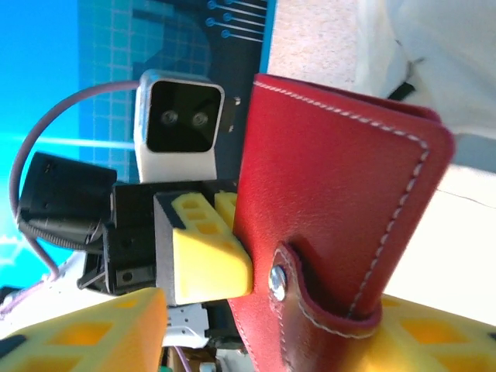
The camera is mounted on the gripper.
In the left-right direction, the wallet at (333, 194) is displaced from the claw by 1.8 cm right.
